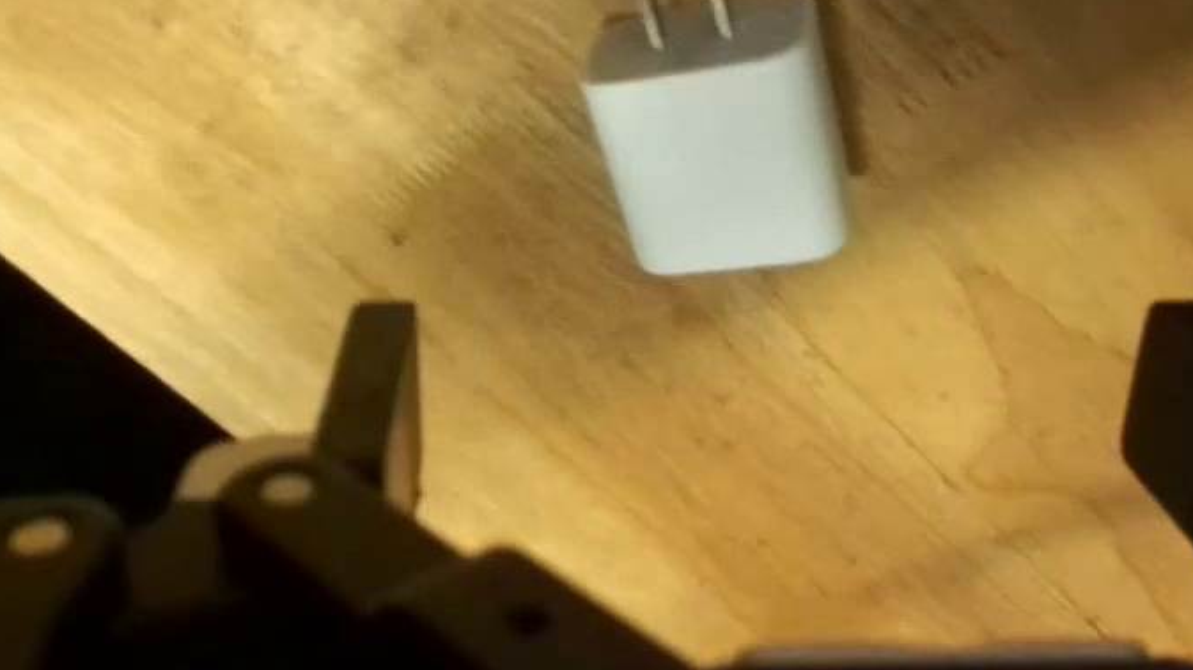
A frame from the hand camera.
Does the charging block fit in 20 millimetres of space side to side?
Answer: no
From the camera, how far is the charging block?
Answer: 226 millimetres
